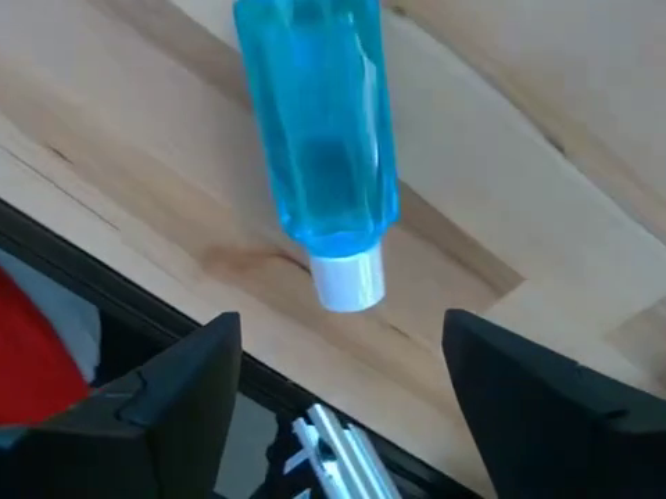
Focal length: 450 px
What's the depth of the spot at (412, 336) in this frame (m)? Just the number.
0.174

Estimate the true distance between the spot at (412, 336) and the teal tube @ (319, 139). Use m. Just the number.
0.093

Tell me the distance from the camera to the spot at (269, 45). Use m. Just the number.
0.104

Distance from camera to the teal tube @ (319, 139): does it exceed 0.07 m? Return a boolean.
true

